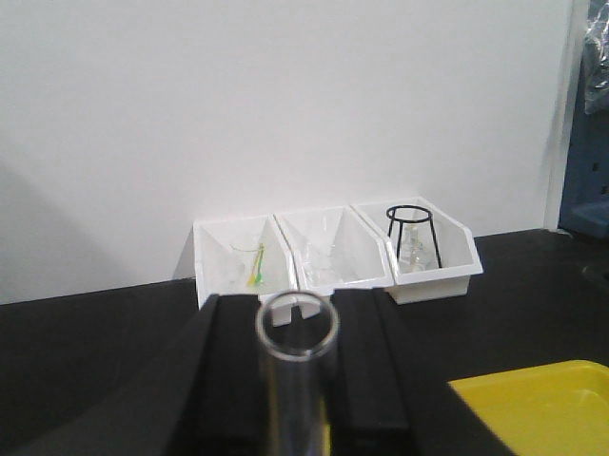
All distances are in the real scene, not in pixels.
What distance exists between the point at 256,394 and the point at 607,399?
0.667m

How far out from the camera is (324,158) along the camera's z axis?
91.2 centimetres

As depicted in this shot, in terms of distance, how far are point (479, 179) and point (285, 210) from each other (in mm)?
423

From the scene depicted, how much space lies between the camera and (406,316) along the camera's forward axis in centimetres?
77.1

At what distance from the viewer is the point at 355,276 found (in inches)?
34.09

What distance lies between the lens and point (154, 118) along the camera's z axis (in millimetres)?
817

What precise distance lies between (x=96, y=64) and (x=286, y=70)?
0.317 metres

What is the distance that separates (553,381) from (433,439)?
2.082ft

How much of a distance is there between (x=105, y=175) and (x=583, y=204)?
0.998m

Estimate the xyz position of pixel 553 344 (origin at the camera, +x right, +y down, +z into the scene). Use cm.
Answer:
(37.9, 20.0, 69.3)

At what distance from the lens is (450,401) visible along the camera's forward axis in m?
0.078

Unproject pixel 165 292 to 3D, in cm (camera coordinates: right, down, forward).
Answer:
(-24.2, 15.8, 88.1)

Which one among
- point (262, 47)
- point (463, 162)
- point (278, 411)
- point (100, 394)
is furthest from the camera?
point (463, 162)

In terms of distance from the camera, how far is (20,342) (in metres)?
0.757

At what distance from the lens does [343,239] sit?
94.0 centimetres

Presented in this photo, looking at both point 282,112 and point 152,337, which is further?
point 282,112

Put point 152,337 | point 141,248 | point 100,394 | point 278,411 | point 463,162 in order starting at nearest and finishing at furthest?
point 278,411 < point 100,394 < point 152,337 < point 141,248 < point 463,162

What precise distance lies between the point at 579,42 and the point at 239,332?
1.065 meters

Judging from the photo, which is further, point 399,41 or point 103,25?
point 399,41

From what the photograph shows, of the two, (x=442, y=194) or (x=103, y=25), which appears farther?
(x=442, y=194)

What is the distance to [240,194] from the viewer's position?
0.898 m

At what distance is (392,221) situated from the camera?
0.846m

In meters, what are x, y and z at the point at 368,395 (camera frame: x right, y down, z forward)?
(0.012, 0.031, 0.079)
